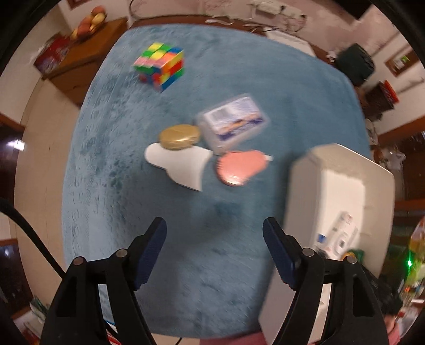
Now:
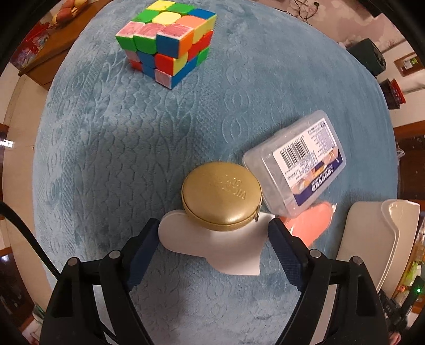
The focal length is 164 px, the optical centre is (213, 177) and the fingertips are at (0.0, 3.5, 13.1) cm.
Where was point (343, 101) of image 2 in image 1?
[288, 89]
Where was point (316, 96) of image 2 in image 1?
[256, 87]
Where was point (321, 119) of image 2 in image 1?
[245, 97]
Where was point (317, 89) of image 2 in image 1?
[260, 84]
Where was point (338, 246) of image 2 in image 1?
[285, 194]
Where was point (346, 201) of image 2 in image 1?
[289, 159]
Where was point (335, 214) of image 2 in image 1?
[273, 164]
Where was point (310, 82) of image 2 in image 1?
[254, 80]
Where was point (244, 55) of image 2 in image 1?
[206, 69]
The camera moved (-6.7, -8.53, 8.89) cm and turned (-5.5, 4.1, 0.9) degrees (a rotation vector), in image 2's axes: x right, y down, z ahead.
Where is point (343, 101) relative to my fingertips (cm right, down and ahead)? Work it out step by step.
Same point in image 1: (288, 89)
Lens distortion: too large to triangulate
Depth ≈ 15.8 cm
Right of the camera ≈ 18.7 cm
Down from the camera ≈ -10.9 cm
From the fingertips = (right, down, depth) - fingertips = (18.7, -10.9, 15.8) - (0.0, 3.5, 13.1) = (18.7, -14.4, 2.7) cm
If I closed now, would that point be between the fingertips? no
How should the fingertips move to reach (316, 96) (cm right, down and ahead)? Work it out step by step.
Same point in image 1: (256, 87)
Lens distortion: too large to triangulate
Depth ≈ 15.4 cm
Right of the camera ≈ 12.8 cm
Down from the camera ≈ -10.0 cm
From the fingertips = (right, down, depth) - fingertips = (12.8, -10.0, 15.4) - (0.0, 3.5, 13.1) = (12.8, -13.5, 2.3) cm
If I closed now, would that point be between the fingertips? no
